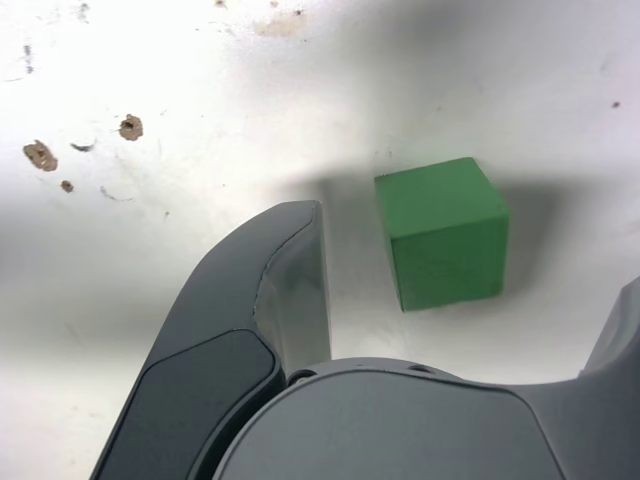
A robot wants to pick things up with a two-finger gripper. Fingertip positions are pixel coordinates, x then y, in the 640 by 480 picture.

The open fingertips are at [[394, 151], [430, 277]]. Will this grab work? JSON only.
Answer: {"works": true}

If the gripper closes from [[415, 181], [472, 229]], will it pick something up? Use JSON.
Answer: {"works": false, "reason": "too_narrow"}

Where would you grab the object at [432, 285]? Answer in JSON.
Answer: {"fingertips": [[356, 232], [509, 203]]}

